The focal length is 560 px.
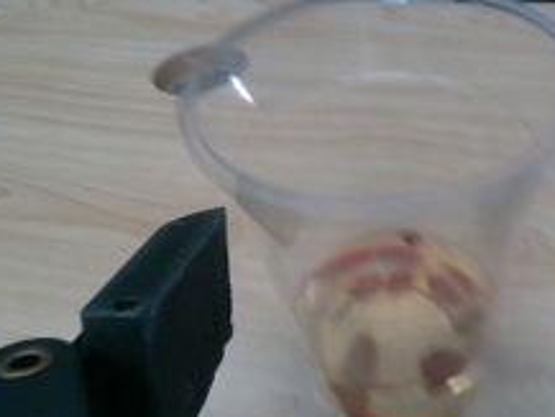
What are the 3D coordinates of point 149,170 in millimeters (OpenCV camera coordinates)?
(-53, -16, 242)

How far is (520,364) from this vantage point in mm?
149

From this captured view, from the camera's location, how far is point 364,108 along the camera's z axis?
0.812 ft

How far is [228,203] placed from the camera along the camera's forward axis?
219 millimetres

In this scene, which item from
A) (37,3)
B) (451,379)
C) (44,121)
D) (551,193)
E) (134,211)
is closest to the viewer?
(451,379)

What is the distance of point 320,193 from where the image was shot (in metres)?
0.215

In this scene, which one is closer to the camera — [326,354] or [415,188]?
[326,354]

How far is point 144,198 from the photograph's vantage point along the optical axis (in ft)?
0.754

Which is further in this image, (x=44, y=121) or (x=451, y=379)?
(x=44, y=121)

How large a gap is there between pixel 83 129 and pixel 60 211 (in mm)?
57

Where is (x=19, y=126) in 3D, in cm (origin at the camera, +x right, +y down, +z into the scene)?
(-12.3, -3.9, 28.5)

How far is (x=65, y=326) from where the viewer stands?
7.49 inches

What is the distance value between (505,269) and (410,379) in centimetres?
5.4

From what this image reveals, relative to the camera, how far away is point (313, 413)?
15.1 centimetres

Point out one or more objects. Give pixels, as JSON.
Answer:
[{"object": "clear plastic cup", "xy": [384, 200]}]

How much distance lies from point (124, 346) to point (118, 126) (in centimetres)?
21.5

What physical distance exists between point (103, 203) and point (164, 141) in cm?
4.1

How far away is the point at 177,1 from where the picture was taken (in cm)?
36.4
